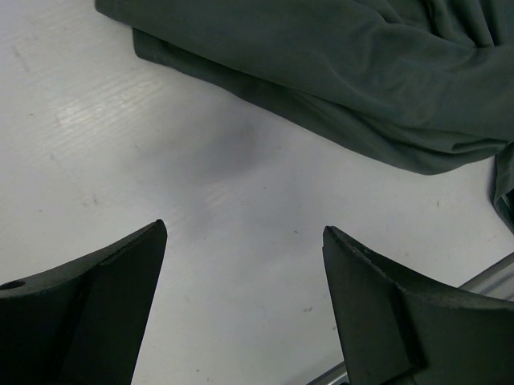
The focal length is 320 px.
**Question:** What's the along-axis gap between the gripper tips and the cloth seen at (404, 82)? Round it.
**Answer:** About 0.14 m.

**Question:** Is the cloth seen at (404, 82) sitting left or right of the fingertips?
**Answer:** Right.

